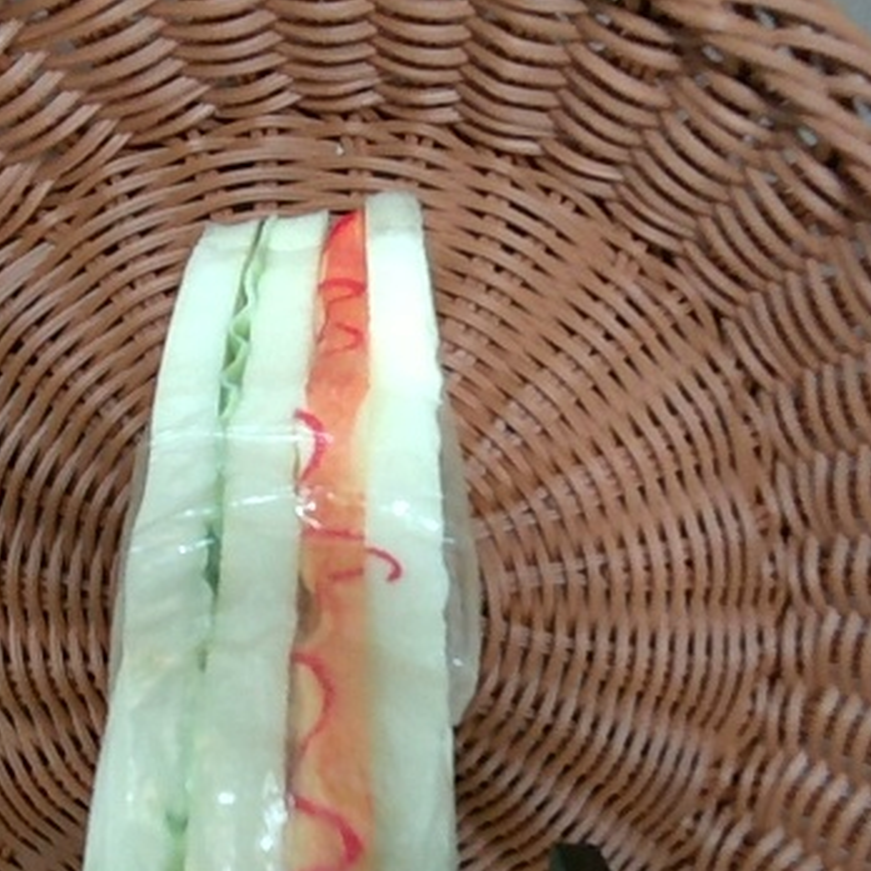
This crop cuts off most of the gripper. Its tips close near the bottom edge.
| pre-approach fingertip alignment for the basket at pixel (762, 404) (cm) | right by 10.8; up by 7.5 |
| TCP advance needed to reach the basket (cm) | 6.9 |
